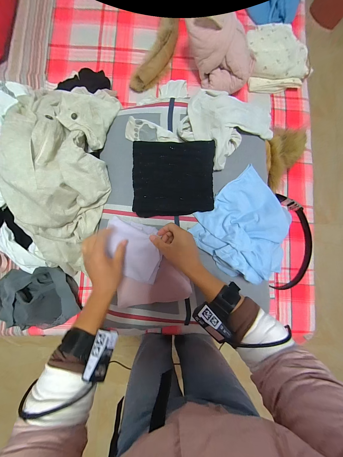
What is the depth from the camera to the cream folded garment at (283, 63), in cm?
78.0
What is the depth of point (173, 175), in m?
0.410
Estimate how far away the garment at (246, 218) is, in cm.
45.4
